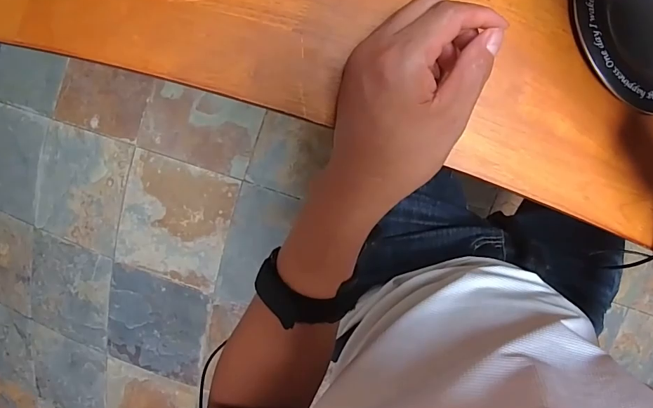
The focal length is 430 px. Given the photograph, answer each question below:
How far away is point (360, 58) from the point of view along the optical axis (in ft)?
0.697

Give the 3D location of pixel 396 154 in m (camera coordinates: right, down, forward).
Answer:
(0.036, -0.026, 0.221)

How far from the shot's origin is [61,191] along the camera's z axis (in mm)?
1075

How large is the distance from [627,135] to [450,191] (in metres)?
0.285

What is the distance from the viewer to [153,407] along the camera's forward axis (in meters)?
1.194

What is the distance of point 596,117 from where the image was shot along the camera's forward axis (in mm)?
270

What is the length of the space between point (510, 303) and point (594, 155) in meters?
0.154

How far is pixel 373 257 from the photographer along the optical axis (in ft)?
1.622

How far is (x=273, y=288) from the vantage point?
28.0 cm

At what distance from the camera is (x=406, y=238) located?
495 millimetres

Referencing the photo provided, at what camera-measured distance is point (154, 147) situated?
3.433 feet

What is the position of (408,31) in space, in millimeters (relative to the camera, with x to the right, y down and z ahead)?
(37, -86, 198)

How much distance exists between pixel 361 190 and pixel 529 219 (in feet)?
1.242

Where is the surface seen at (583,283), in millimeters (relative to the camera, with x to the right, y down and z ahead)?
(323, 99, 470)

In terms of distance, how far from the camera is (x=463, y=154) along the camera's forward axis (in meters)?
0.279
